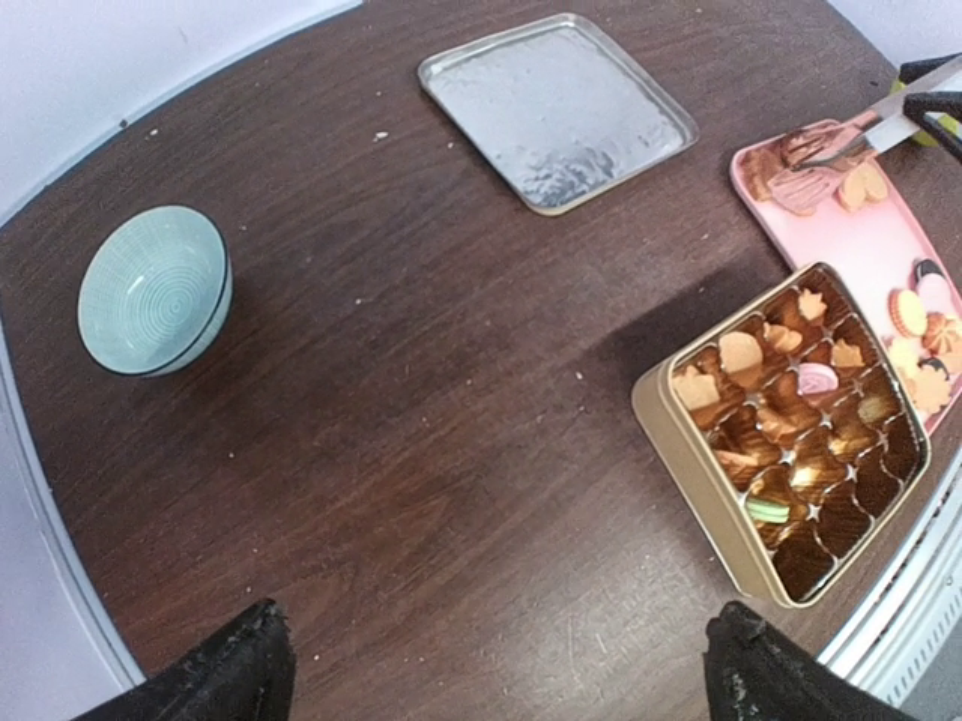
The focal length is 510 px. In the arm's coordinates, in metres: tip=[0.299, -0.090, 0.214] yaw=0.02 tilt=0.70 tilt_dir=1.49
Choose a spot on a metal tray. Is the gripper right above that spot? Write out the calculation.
Metal tray: at (559, 108)
Spot straight below the gripper: (469, 554)
Error right in the image ≈ 0.068 m
Error up in the image ≈ 0.341 m
Image right, in the arm's axes = (cos(yaw), sin(yaw)) = (cos(0.02), sin(0.02)) = (1.000, 0.020)
Image up, in the arm's axes = (-sin(yaw), cos(yaw)) = (-0.020, 1.000)
Move = error right * image right + error up * image up = 0.068 * (1.000, 0.020) + 0.341 * (-0.020, 1.000) = (0.061, 0.342) m
New position = tip + move = (0.299, -0.090) + (0.061, 0.342) = (0.360, 0.252) m
Length of the move = sqrt(0.061^2 + 0.342^2) = 0.347 m
Lined up (within 0.02 m)? 0.347 >= 0.02, so no
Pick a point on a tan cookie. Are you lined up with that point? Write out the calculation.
Tan cookie: at (696, 386)
Spot straight below the gripper: (469, 554)
Error right in the image ≈ 0.138 m
Error up in the image ≈ 0.099 m
Image right, in the arm's axes = (cos(yaw), sin(yaw)) = (cos(0.02), sin(0.02)) = (1.000, 0.020)
Image up, in the arm's axes = (-sin(yaw), cos(yaw)) = (-0.020, 1.000)
Move = error right * image right + error up * image up = 0.138 * (1.000, 0.020) + 0.099 * (-0.020, 1.000) = (0.136, 0.102) m
New position = tip + move = (0.299, -0.090) + (0.136, 0.102) = (0.435, 0.012) m
Length of the move = sqrt(0.136^2 + 0.102^2) = 0.170 m
Lined up (within 0.02 m)? 0.170 >= 0.02, so no
